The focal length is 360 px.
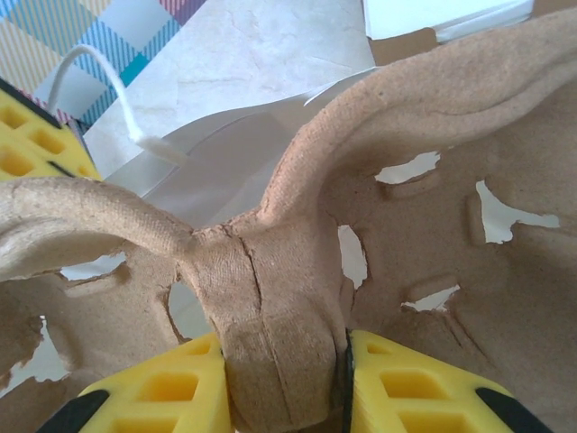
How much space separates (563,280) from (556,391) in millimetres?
30

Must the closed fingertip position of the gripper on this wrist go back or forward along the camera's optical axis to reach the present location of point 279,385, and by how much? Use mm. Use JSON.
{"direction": "back", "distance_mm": 19}

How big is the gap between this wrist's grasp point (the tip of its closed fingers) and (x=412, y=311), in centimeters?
4.3

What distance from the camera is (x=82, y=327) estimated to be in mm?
108

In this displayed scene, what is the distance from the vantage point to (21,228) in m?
0.07

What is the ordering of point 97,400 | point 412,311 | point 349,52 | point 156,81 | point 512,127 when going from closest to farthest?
point 97,400
point 512,127
point 412,311
point 349,52
point 156,81

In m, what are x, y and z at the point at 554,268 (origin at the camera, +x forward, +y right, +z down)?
(0.100, 0.077, 0.014)

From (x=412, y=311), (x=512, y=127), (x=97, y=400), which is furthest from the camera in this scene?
(x=412, y=311)

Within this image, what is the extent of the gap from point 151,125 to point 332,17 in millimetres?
310

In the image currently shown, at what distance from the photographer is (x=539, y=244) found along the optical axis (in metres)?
0.10

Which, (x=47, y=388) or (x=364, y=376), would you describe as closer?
(x=364, y=376)

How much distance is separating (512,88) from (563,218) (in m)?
0.05

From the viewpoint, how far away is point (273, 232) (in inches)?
2.73

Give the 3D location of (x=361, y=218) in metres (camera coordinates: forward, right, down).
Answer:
(0.100, 0.022, 0.000)

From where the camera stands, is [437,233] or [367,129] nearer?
[367,129]

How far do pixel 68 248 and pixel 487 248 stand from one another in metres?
0.11

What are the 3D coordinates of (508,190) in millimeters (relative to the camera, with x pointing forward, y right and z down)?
(98, 63, -8)

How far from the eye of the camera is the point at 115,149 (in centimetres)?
58.1

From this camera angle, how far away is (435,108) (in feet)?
0.22

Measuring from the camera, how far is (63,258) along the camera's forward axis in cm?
8.1

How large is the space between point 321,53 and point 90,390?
1.521ft

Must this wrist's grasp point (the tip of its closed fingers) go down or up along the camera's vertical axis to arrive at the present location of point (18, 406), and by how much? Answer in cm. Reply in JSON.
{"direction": "down", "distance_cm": 2.2}

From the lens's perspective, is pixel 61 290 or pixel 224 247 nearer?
pixel 224 247

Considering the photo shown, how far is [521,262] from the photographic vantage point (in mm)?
104

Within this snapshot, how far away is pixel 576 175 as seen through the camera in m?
0.09

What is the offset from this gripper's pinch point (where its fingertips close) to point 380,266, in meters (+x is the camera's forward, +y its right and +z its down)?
(0.013, 0.027, -0.021)

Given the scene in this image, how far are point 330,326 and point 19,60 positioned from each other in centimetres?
68.9
